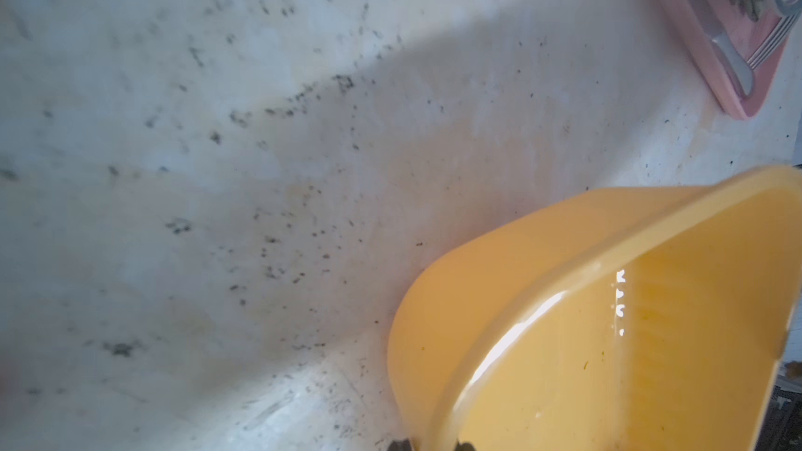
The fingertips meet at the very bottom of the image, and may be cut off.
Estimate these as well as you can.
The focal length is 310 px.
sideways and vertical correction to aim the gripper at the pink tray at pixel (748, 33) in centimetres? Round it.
right: 23, up: 13

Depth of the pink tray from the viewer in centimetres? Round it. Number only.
22

